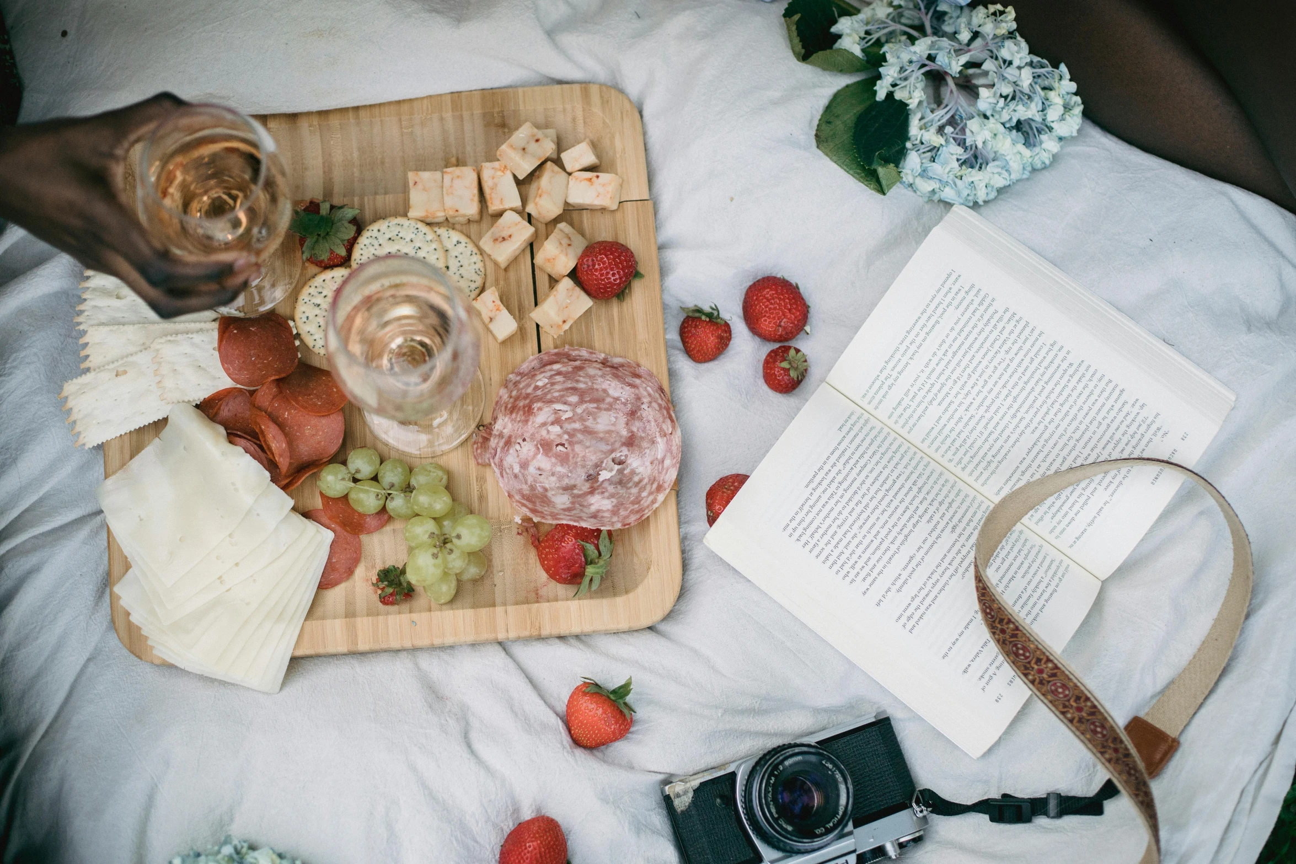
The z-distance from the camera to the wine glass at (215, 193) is 0.555 metres.
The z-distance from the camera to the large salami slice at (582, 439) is 0.585 metres.
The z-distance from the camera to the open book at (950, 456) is 0.647 metres.
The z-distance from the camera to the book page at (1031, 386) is 0.650 metres.
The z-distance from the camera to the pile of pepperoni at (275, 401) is 0.606 metres.
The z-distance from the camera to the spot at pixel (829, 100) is 0.668 metres.
